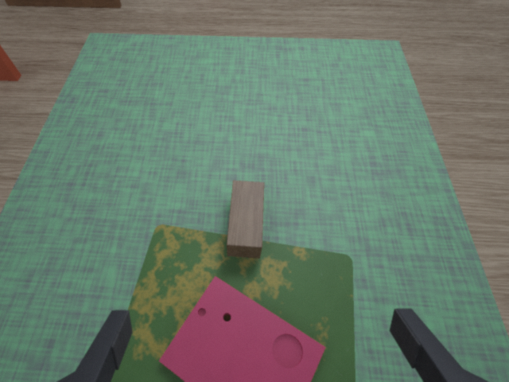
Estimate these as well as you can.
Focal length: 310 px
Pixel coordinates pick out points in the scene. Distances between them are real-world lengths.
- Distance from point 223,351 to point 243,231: 15.3 centimetres
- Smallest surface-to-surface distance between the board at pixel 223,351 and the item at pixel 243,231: 3.7 centimetres
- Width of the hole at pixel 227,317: 1.1 centimetres
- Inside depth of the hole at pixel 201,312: 0.6 centimetres
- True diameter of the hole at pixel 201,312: 1.1 centimetres
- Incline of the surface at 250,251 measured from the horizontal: 90 degrees
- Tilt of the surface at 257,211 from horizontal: 0 degrees
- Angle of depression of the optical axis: 59 degrees
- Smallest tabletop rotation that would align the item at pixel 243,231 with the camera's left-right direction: 87 degrees
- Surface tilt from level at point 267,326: 0 degrees
